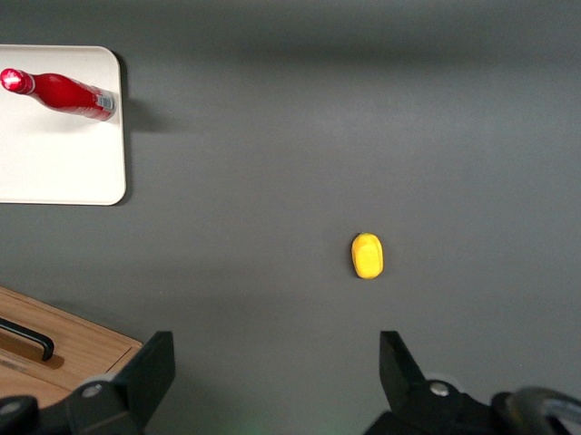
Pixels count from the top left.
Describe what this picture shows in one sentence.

A grey surface holds a red bottle on a pale tray, a small rounded object, and part of a wooden item with a handle, with parts of a robot gripper at the bottom.

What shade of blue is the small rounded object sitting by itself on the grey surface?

It's yellow, not blue.

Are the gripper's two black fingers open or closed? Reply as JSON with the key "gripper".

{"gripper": "open"}

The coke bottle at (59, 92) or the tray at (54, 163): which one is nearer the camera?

It looks like the coke bottle is nearer.

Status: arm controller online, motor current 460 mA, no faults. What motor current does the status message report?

The reported motor current is 460 mA.

